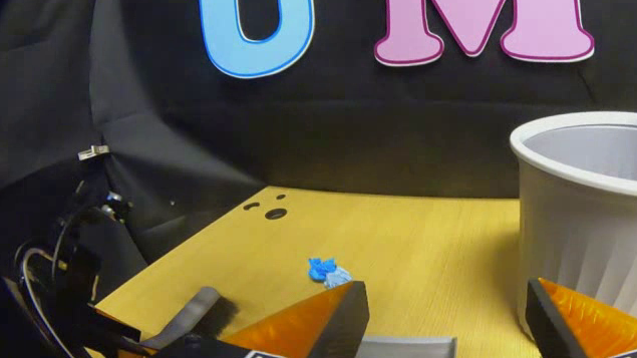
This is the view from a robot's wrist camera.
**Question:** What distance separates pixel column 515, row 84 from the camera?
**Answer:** 398 mm.

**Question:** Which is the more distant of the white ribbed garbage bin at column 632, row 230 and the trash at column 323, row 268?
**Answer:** The trash.

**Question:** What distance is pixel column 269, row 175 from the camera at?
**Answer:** 790 mm.

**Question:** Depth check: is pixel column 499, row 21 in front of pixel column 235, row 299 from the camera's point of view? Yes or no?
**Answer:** Yes.

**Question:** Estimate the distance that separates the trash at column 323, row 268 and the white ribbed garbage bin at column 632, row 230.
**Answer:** 407 mm.

